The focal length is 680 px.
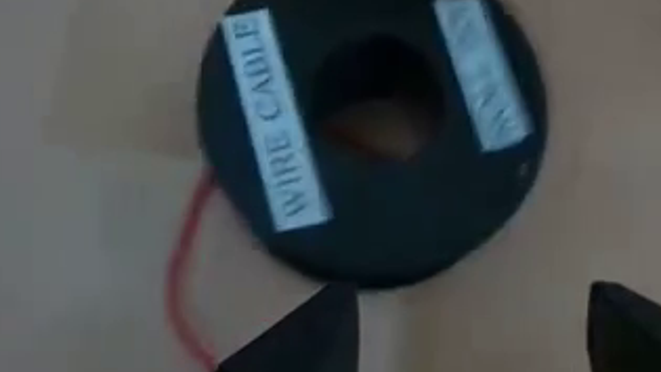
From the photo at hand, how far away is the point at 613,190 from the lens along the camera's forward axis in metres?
0.161

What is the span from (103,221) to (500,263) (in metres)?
0.090

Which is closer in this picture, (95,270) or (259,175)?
(259,175)

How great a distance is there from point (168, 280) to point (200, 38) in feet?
0.189

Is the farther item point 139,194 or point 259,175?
point 139,194

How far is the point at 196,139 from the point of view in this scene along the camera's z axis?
0.162 meters

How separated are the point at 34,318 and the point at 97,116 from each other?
4.6 centimetres

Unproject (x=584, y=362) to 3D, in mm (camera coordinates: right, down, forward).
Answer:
(59, 41, 151)

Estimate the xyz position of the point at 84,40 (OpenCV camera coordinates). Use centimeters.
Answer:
(-5.7, -3.4, 16.8)

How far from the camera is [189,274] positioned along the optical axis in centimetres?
15.5

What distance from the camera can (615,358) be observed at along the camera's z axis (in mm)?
87

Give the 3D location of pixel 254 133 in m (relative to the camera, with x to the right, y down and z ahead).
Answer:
(-0.014, -0.010, 0.129)

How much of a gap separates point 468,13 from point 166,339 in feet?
0.308

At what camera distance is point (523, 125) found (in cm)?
12.9

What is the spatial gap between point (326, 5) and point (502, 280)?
73mm

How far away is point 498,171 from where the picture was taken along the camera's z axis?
12.8 cm

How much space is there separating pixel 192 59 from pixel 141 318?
61mm

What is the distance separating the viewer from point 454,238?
0.125m

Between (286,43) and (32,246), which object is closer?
(286,43)

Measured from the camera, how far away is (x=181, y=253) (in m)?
0.156

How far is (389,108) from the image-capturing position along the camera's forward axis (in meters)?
0.162
